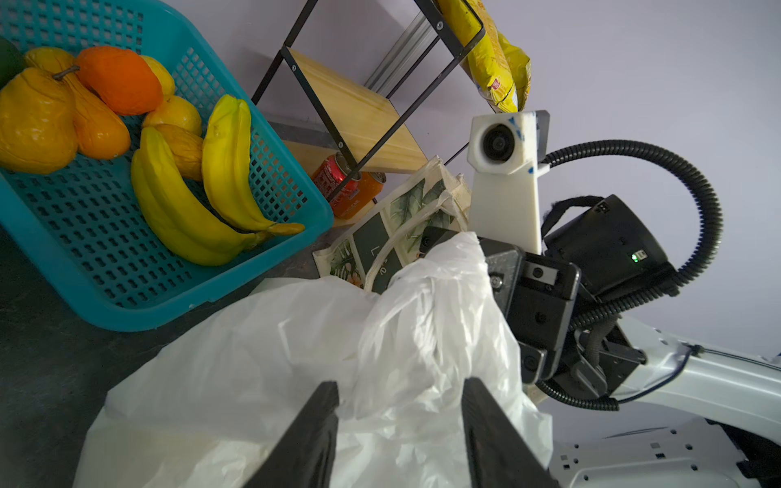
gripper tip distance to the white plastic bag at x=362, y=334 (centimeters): 2.3
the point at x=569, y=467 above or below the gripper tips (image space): below
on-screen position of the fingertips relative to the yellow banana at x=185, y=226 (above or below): below
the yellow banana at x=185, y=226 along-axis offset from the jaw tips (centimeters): 20.2
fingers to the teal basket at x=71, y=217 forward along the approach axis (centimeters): 18.7
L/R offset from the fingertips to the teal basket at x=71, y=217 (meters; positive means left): +0.308
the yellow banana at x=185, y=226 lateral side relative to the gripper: left
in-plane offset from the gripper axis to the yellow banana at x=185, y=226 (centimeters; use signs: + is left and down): [+21.4, +2.8]
